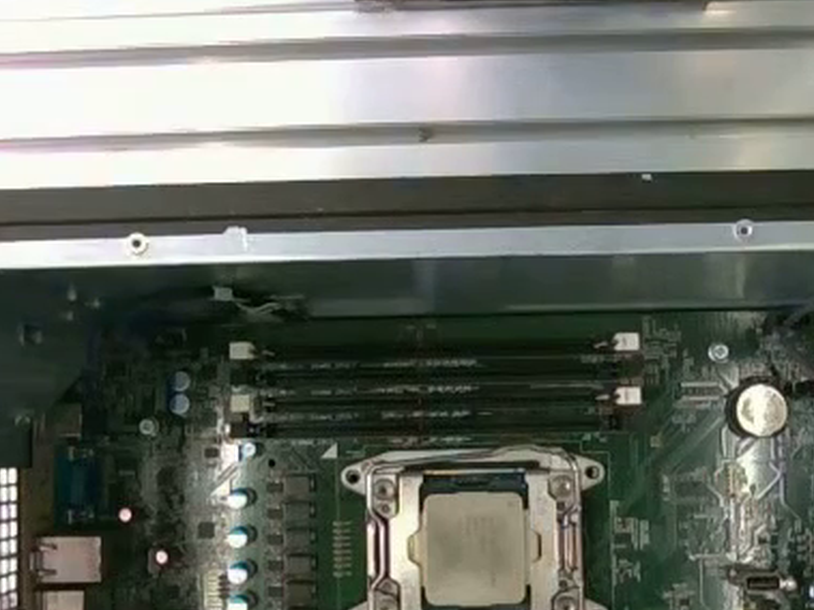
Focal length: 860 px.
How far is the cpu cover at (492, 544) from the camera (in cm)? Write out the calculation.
Physical size ≈ 8.3 cm
Opposite edges: (368, 544), (583, 544)
Size in pixels = 583 - 368 = 215 px
Depth = focal length * physical size / size in pixels = 860 * 8.3 / 215 = 33.2 cm
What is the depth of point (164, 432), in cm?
34.0
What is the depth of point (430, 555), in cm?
32.7
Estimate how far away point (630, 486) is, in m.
0.33
